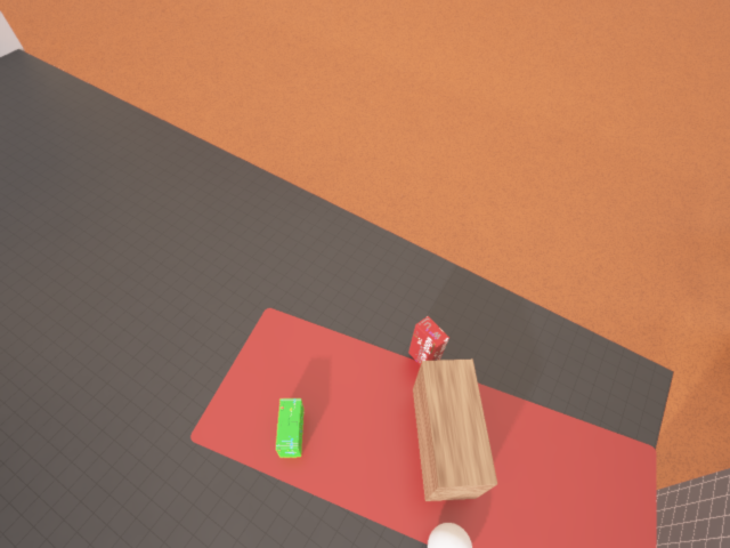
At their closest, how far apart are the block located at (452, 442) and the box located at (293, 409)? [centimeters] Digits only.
18

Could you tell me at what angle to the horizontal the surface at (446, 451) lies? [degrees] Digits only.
0

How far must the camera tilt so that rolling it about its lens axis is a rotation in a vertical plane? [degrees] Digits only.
55

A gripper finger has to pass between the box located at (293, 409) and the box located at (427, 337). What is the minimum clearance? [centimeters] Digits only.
20

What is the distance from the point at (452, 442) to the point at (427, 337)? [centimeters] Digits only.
16

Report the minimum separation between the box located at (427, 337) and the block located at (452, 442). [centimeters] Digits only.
3

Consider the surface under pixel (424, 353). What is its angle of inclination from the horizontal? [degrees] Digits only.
90

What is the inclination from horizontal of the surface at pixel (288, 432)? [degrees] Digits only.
0

